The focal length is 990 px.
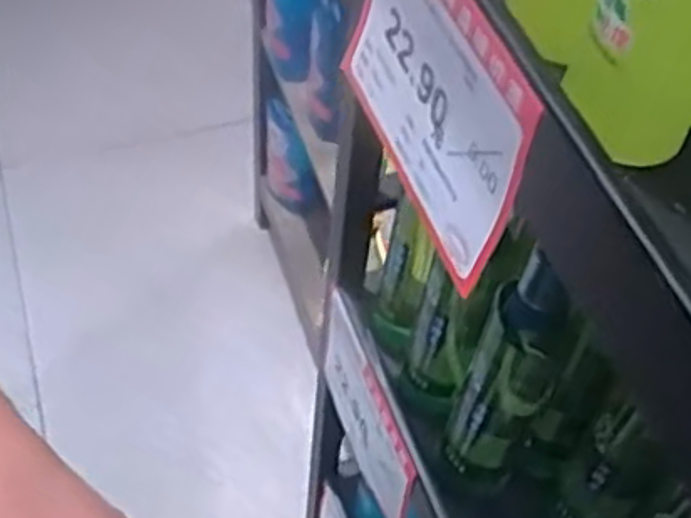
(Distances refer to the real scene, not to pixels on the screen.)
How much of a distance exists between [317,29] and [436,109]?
2.761 ft

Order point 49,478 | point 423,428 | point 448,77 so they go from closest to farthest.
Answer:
1. point 49,478
2. point 448,77
3. point 423,428

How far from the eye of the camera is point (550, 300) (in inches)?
16.86

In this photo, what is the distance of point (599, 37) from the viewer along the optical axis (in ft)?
1.043

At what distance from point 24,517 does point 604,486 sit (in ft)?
0.959

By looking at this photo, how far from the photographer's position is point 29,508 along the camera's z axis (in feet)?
1.078

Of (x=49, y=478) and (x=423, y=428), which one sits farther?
(x=423, y=428)

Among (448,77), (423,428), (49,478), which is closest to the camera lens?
(49,478)

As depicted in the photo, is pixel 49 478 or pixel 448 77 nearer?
pixel 49 478

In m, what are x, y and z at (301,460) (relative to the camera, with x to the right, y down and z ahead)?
(-0.071, 0.317, 1.542)

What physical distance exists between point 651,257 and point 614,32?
0.073 meters

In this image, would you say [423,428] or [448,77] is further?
[423,428]

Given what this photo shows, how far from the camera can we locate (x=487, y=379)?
48.8 cm

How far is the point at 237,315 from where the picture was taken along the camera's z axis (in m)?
1.786

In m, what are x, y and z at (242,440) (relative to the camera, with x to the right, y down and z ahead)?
(-0.170, 0.297, 1.602)

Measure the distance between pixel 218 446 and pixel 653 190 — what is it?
135.8cm

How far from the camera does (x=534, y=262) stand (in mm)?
422

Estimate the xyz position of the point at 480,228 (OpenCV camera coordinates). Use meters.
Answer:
(0.052, -0.011, 0.385)

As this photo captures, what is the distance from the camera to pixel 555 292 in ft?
1.389

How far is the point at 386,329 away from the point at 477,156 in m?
0.259

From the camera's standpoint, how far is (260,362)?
5.509 ft

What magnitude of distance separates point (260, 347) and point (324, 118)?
21.70 inches

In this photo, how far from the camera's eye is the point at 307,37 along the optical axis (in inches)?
49.53
